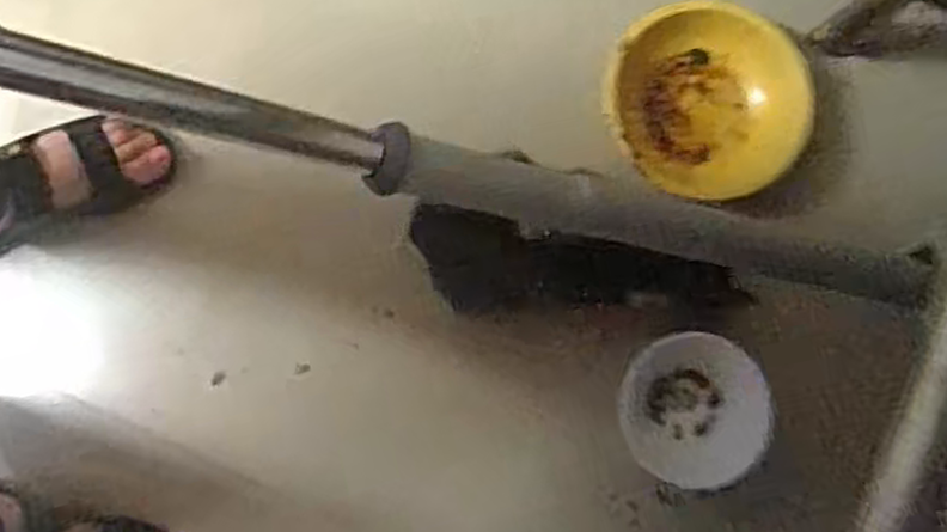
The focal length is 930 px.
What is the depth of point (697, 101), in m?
0.894
